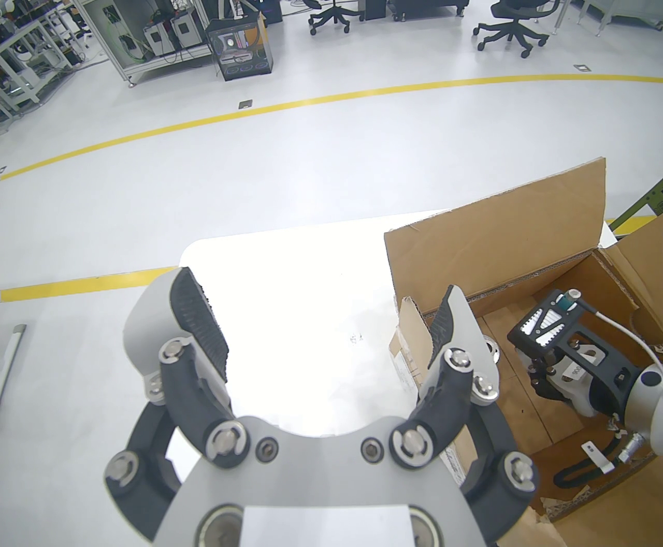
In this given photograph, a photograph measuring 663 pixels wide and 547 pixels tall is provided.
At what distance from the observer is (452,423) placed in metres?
0.069

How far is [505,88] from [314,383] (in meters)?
2.603

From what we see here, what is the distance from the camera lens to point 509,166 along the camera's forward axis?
1.432 metres

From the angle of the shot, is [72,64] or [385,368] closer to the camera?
[385,368]

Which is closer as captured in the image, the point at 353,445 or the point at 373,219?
the point at 353,445

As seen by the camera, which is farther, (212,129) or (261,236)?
(212,129)

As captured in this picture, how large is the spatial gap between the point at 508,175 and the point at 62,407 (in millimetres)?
2630

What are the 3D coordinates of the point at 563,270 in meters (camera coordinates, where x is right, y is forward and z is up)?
(0.377, 0.366, 0.009)

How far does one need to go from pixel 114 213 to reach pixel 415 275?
2.027 m

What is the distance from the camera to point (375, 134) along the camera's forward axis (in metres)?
1.667

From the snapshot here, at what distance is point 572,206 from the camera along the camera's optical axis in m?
0.296

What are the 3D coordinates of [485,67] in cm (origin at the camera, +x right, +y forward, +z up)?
(140.4, 198.1, 180.2)

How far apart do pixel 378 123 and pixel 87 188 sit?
7.193 feet

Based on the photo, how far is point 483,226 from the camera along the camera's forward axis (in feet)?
0.976

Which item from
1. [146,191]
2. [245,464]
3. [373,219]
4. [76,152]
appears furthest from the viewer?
[76,152]

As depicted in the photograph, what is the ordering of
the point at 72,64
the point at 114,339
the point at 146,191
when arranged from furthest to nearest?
the point at 72,64 > the point at 146,191 > the point at 114,339

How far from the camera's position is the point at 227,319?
513 mm

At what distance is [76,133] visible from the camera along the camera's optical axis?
7.039 feet

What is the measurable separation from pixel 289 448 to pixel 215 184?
180.2 centimetres

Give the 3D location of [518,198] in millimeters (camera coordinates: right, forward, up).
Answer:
(239, 291, 95)

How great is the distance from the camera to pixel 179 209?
1.533 metres

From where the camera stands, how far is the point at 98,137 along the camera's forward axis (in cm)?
204.8

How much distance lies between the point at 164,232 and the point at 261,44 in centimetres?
191.0
